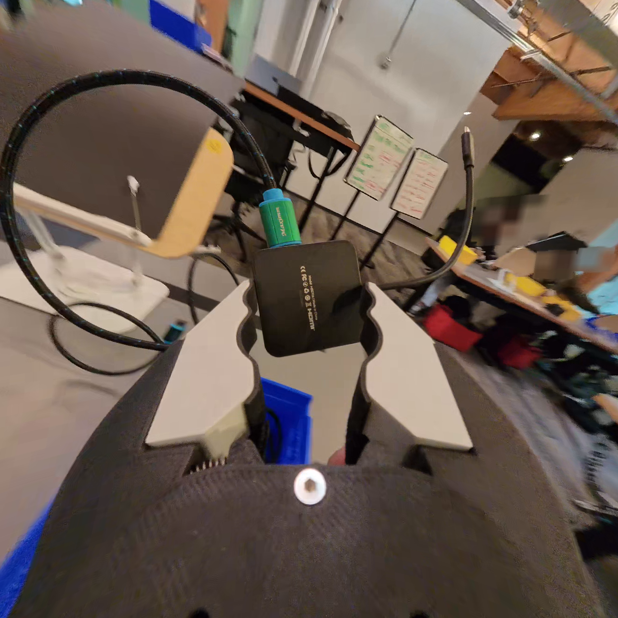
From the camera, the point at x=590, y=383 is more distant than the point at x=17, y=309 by 280.8 cm.
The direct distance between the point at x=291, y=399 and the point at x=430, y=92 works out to 489.0 cm.
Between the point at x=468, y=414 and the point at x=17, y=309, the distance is 59.2 cm.
